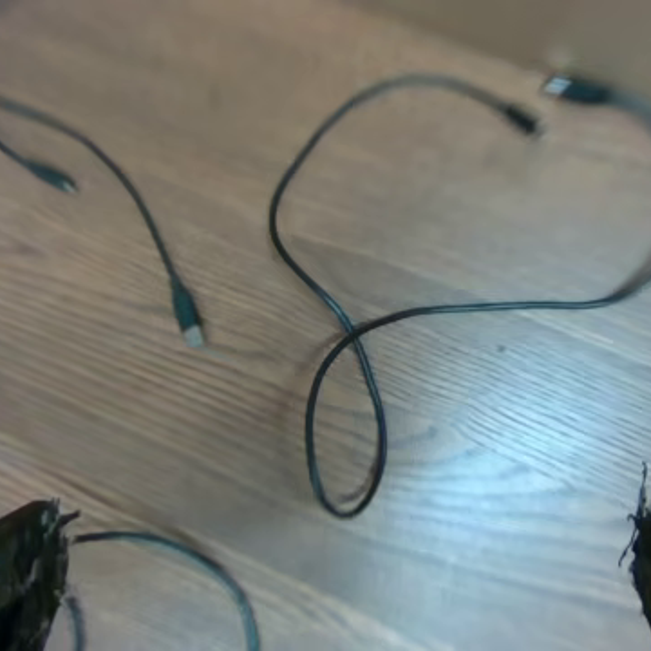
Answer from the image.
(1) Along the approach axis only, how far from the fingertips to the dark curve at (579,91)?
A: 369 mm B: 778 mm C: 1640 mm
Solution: A
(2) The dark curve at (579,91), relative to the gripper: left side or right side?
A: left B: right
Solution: B
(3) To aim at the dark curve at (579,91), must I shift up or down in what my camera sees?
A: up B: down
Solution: A
